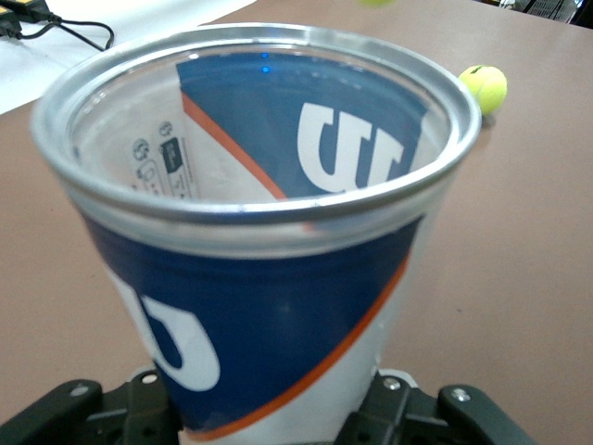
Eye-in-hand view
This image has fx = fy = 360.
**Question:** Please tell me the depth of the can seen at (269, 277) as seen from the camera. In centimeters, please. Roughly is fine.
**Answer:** 7 centimeters

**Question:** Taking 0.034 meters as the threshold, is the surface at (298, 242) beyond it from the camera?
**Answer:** Yes

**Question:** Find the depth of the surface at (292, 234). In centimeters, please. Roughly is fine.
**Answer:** 6 centimeters

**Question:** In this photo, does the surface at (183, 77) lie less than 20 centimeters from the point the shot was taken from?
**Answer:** Yes

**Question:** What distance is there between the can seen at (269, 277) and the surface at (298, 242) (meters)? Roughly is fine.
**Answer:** 0.01 meters

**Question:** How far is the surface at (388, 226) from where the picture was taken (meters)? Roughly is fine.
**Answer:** 0.07 meters

